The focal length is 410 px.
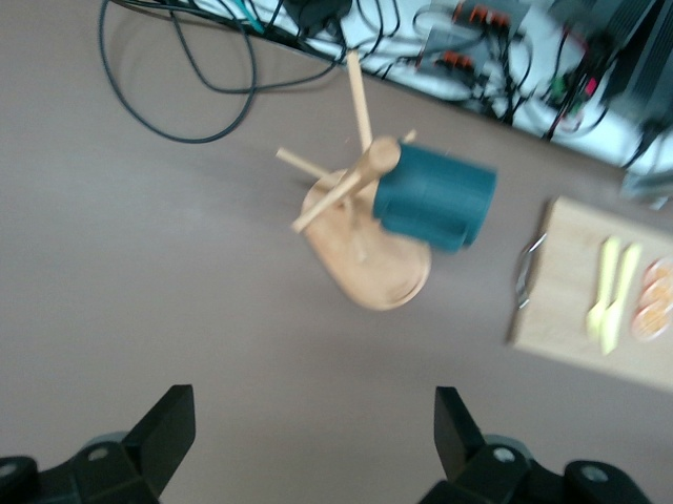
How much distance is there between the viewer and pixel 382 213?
1.221 feet

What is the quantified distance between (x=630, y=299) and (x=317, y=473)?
1.854 ft

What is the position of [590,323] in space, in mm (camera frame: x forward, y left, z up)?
(642, -398, -107)

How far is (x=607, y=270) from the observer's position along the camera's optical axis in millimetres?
640

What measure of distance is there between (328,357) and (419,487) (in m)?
0.25

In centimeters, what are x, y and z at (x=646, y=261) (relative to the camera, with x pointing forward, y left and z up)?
(65.7, -49.8, -0.9)

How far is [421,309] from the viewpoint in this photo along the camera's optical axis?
0.62 metres

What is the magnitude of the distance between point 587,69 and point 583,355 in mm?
450

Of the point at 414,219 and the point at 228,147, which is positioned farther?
the point at 228,147

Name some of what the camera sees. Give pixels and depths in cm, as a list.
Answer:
- mug tree (379, 269): 59.7 cm
- cup (433, 195): 35.4 cm

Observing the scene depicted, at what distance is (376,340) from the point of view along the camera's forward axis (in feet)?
1.99

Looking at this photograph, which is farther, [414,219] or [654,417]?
[654,417]

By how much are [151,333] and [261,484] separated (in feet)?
0.88

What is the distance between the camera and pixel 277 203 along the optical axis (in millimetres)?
581

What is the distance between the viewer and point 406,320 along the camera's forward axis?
614 mm

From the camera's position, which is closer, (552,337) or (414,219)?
(414,219)

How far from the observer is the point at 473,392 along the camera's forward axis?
24.92 inches

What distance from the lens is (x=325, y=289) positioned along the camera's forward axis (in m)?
0.59
